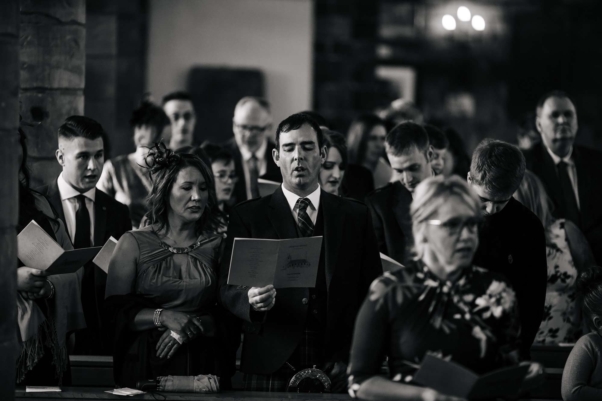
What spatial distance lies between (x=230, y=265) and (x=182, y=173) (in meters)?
1.04

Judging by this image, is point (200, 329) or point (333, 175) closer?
point (200, 329)

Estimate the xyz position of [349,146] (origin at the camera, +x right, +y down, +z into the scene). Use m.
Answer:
(0.34, -0.38, 10.84)

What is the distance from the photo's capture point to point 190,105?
1192 cm

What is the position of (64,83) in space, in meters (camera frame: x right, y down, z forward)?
(-1.41, -0.70, 9.33)

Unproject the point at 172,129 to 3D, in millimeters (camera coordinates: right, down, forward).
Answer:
(-960, -534, 11716)

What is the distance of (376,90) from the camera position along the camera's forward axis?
19.4 metres

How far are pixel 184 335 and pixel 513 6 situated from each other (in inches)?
564

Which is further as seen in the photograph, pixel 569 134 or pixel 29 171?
pixel 569 134

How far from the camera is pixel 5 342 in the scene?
17.0ft

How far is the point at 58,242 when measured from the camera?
688 centimetres

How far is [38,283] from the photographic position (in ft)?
20.7

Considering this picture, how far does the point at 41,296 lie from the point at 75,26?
3310 millimetres

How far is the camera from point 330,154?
27.0ft

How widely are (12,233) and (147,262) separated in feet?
4.31

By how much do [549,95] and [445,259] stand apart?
5.69 metres

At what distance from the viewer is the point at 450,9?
19.4 metres

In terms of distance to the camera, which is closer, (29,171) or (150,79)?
(29,171)

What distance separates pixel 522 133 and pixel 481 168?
8073mm

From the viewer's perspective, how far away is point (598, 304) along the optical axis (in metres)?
6.38

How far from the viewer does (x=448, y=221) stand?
4.36 metres

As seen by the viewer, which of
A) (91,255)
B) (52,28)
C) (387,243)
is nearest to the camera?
(91,255)

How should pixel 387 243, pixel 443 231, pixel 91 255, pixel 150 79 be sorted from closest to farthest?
pixel 443 231 < pixel 91 255 < pixel 387 243 < pixel 150 79
